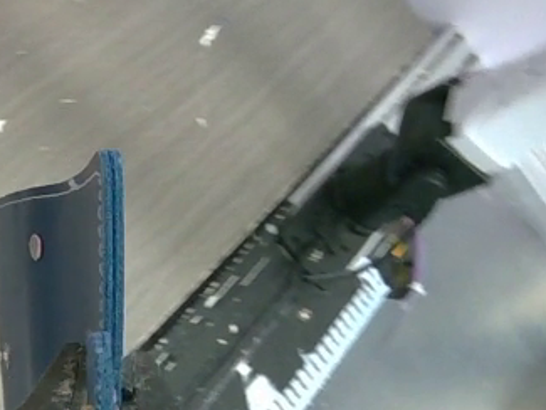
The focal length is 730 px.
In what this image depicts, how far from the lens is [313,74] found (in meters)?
0.744

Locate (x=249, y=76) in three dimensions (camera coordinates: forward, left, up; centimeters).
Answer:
(68.8, 2.5, 11.6)

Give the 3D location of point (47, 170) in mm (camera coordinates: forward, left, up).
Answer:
(523, 167, 27)

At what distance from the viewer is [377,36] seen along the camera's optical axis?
82.7cm

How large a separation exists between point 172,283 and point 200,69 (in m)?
0.201

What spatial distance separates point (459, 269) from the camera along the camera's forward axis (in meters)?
0.789

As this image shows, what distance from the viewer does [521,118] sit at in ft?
1.820

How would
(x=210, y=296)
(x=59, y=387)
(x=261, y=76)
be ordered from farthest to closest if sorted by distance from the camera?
(x=261, y=76), (x=210, y=296), (x=59, y=387)

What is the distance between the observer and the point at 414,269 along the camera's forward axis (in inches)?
28.79

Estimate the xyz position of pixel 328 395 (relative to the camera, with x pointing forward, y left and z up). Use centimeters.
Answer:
(62.5, -4.5, -16.2)

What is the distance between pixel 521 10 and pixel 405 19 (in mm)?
116

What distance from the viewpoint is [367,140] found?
0.753 m

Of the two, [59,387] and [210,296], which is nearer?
[59,387]

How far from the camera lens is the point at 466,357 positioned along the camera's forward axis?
2.473ft

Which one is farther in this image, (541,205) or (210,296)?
(541,205)

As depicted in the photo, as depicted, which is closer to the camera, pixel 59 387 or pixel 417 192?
pixel 59 387

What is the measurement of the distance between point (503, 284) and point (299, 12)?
355 mm

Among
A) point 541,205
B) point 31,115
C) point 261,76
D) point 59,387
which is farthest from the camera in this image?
point 541,205

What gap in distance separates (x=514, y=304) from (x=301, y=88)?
32.9 centimetres

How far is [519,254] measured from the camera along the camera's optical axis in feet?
2.832

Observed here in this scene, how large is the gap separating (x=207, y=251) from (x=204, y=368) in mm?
97

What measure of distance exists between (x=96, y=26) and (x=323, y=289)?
0.974 feet

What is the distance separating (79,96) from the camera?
562 millimetres
